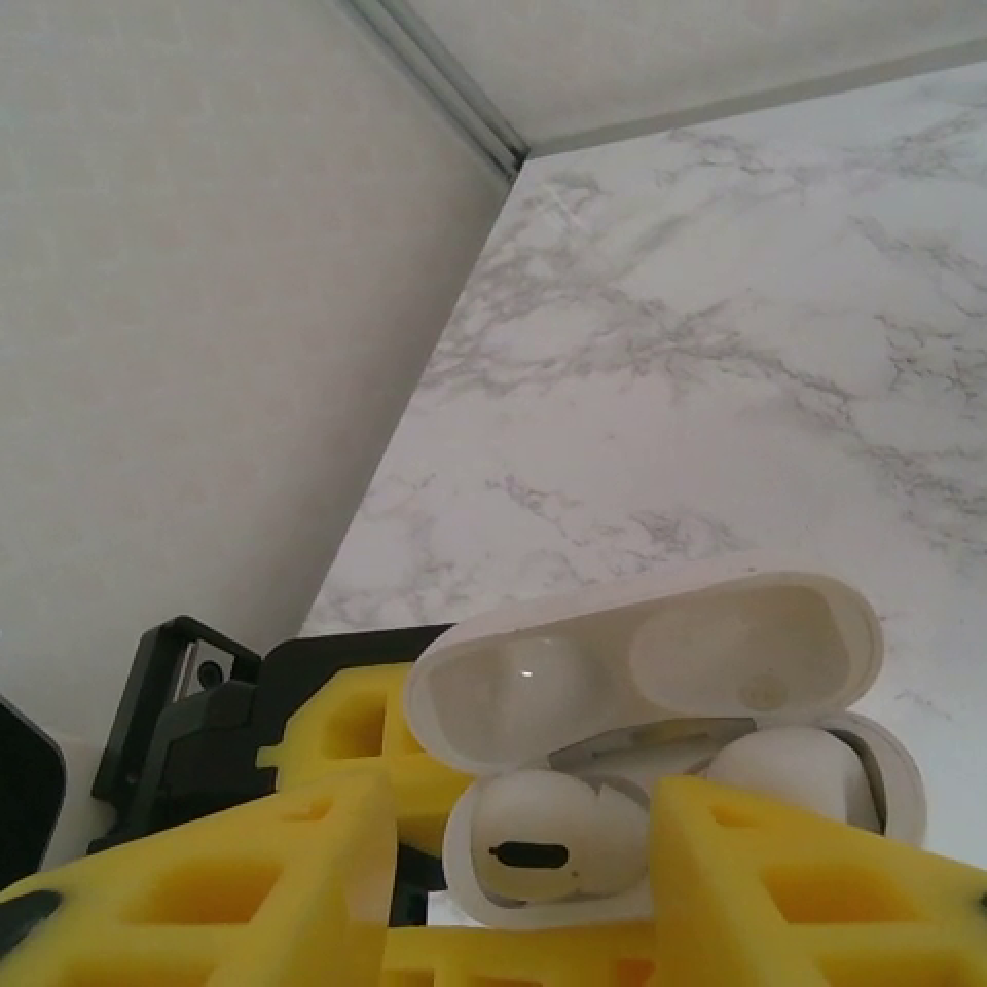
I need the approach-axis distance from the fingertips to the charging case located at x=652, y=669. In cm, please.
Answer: 1.0
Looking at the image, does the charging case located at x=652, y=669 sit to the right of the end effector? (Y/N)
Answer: Y.
